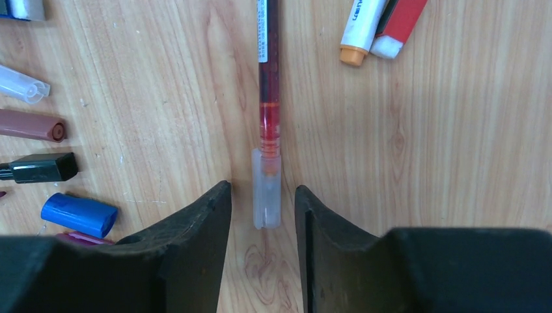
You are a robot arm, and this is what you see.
- measured fingertip distance to the pen at (265, 156) (centimetres): 2.1
- sensor-to-blue cap distance (centimetres): 14.3
- left or right from the gripper to the blue cap: left
